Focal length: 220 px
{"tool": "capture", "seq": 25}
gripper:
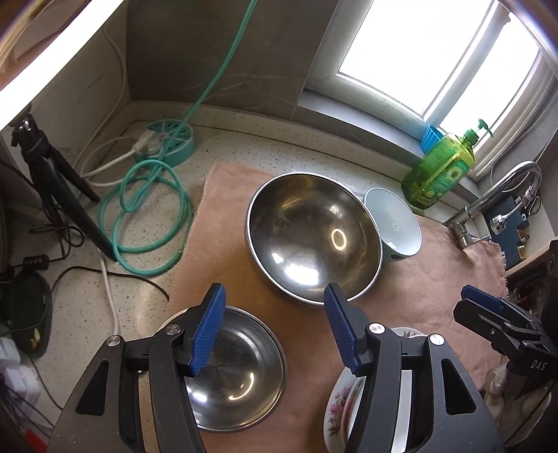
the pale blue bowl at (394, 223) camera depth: 292 mm
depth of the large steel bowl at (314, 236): 239 mm
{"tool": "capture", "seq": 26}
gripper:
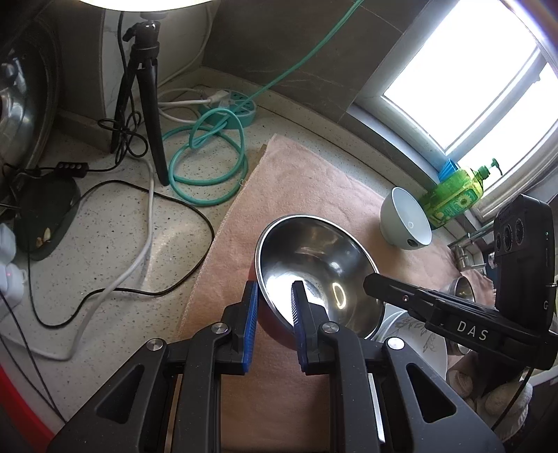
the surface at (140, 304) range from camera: 187 mm
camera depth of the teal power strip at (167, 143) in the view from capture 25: 283 mm
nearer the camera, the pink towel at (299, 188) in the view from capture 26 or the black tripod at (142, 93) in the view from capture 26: The black tripod
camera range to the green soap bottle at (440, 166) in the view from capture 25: 343 mm
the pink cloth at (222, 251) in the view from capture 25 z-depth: 237 mm
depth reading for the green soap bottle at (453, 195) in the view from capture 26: 386 mm
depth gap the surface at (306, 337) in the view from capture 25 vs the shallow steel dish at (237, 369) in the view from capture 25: 56 mm
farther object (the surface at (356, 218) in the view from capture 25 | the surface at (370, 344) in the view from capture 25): The surface at (356, 218) in the view from capture 25
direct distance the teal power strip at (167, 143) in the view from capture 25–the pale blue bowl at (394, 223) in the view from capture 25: 370 mm
